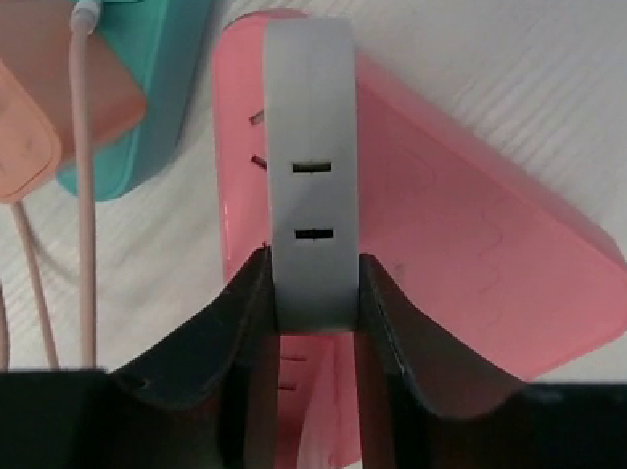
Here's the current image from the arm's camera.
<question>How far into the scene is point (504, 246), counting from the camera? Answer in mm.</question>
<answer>185 millimeters</answer>
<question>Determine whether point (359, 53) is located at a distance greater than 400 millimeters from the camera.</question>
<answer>No</answer>
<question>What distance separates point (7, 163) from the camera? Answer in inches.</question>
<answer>5.4 inches</answer>
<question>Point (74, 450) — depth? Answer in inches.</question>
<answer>1.3 inches</answer>
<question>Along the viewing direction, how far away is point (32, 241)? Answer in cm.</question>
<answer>22.2 centimeters</answer>
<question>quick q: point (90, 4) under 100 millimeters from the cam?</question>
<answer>No</answer>
